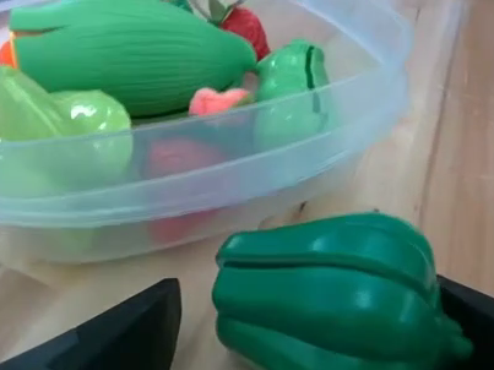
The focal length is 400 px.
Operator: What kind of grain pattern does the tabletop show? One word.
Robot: Wood
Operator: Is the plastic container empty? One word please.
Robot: No
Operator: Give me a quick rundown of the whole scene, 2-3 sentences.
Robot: A translucent plastic container holding toy fruits and vegetables, mostly green with some red, sits on a light wooden surface. In front of it, a shiny dark green toy pepper is between the black gripper fingers at the bottom of the view.
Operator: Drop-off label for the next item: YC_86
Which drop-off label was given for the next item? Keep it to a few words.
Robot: YC_86
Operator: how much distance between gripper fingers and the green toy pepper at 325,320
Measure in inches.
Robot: 1.2 inches.
